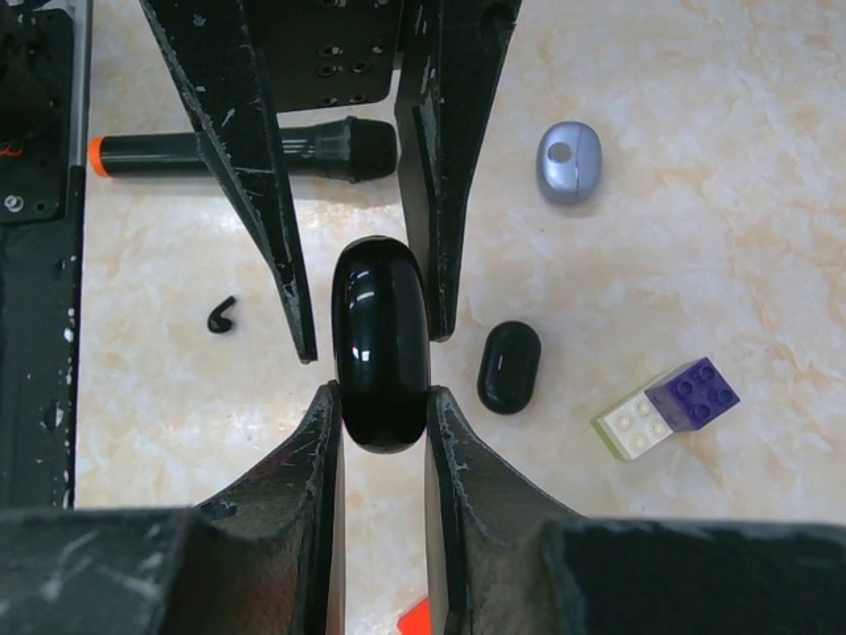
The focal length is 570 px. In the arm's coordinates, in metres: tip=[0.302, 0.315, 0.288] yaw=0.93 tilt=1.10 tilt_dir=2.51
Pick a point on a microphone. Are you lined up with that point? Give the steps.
Microphone: pixel (346, 151)
Where the gripper would land, going straight down: (392, 400)
Error right in the image ≈ -0.045 m
Error up in the image ≈ 0.202 m
Image right, in the arm's axes = (cos(yaw), sin(yaw)) = (cos(0.93), sin(0.93)) = (0.598, 0.802)
Image up, in the arm's axes = (-sin(yaw), cos(yaw)) = (-0.802, 0.598)
Move = error right × image right + error up × image up = -0.045 × (0.598, 0.802) + 0.202 × (-0.802, 0.598) = (-0.189, 0.085) m
Goal = tip + move = (0.302, 0.315) + (-0.189, 0.085) = (0.113, 0.400) m
Length of the move = √((-0.189)² + 0.085²) = 0.207 m
Lined up (within 0.02 m)? 0.207 ≥ 0.02, so no
